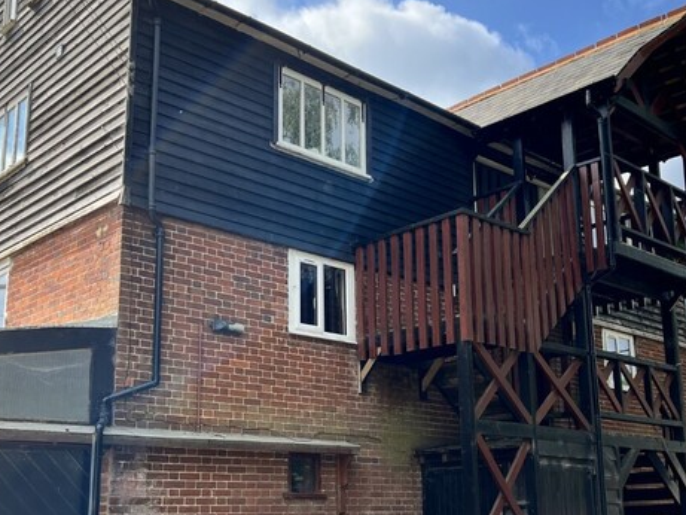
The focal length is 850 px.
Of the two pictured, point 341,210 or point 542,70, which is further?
point 542,70

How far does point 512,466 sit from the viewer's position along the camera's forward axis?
34.1 feet

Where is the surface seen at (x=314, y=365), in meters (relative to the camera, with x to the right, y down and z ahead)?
(-0.35, 1.35, 10.62)

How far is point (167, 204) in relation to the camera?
955cm

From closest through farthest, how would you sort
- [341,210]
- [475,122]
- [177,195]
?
1. [177,195]
2. [341,210]
3. [475,122]

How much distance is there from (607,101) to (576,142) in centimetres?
250

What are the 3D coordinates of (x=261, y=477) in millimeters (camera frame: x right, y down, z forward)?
(-925, 2483, 9516)

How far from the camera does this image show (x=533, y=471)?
421 inches

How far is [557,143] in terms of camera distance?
1472cm

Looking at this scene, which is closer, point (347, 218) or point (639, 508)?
point (347, 218)

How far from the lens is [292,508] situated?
974 cm

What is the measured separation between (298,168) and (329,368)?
2599 millimetres

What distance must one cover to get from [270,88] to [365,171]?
180 cm

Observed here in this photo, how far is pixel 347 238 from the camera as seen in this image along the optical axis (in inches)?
452

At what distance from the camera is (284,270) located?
1064 cm

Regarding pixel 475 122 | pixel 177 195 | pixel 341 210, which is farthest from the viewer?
pixel 475 122

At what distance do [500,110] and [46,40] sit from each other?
22.2 ft

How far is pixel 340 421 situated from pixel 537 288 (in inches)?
123

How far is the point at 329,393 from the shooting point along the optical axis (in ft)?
35.0

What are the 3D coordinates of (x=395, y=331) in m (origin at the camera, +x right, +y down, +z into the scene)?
(0.66, 0.93, 10.76)

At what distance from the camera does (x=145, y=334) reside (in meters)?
9.04

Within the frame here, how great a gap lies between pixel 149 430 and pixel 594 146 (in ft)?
30.4

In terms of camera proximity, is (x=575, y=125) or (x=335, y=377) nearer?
(x=335, y=377)
